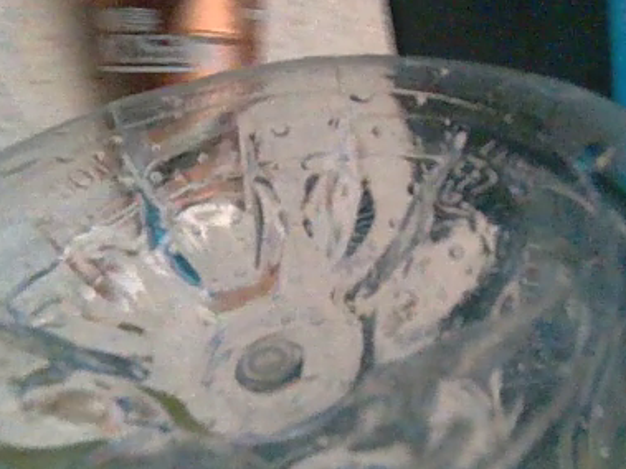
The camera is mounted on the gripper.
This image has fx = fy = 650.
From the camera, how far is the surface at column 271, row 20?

12.8 in

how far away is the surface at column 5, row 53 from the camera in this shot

8.7 in

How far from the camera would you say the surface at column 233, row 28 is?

8.9 in

